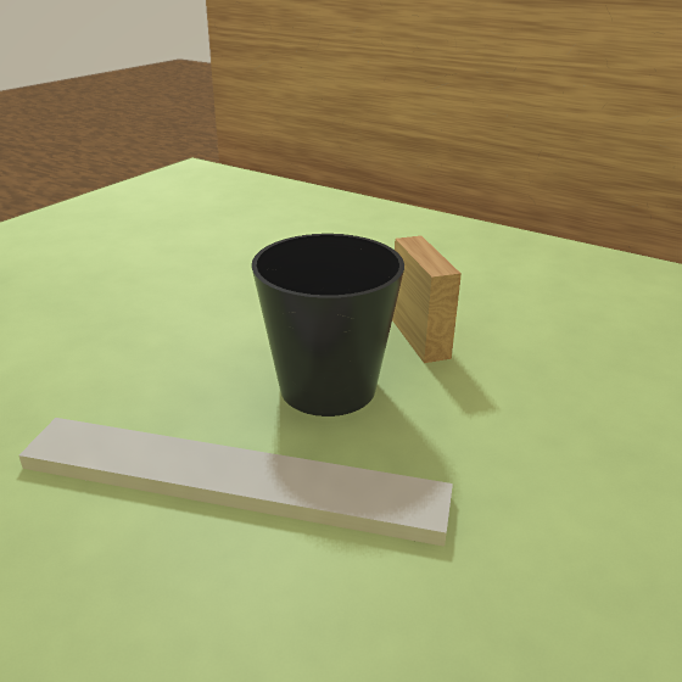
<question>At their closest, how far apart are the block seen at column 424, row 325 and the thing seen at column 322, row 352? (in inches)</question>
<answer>About 1.2 inches</answer>
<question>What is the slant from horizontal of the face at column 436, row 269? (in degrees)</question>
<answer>About 1 degree</answer>
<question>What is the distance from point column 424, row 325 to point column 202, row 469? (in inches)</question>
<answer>About 7.2 inches</answer>
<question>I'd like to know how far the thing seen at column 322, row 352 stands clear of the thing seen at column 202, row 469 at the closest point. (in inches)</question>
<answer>About 1.9 inches</answer>
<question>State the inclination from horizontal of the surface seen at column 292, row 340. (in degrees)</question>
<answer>About 81 degrees</answer>
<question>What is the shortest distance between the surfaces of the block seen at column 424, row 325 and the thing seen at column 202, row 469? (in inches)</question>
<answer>About 5.0 inches</answer>
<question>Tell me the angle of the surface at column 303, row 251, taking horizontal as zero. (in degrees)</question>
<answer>About 81 degrees</answer>
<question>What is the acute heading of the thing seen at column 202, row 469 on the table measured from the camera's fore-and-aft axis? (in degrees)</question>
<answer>About 77 degrees</answer>
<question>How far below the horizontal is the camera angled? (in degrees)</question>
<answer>About 31 degrees</answer>
